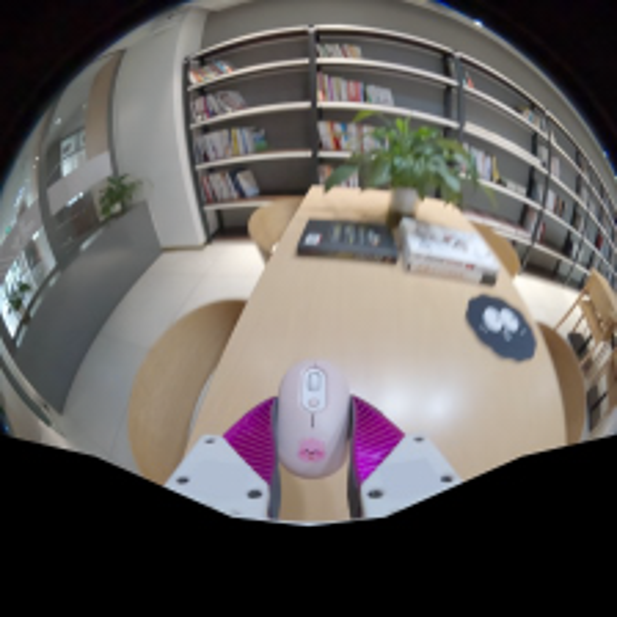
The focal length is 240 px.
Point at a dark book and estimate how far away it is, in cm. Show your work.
Position in the image: (320, 238)
Endpoints: (302, 236), (395, 244)
Apparent size = sqrt((395 - 302)**2 + (244 - 236)**2) = 93 px
Real size ~ 24.3 cm
Depth = focal length * real size / apparent size = 240 * 24.3 / 93 = 62.7 cm
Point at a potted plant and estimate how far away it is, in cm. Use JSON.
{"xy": [420, 163], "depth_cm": 48.5}
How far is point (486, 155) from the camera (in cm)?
125.6
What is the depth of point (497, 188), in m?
1.334
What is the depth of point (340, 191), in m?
1.009
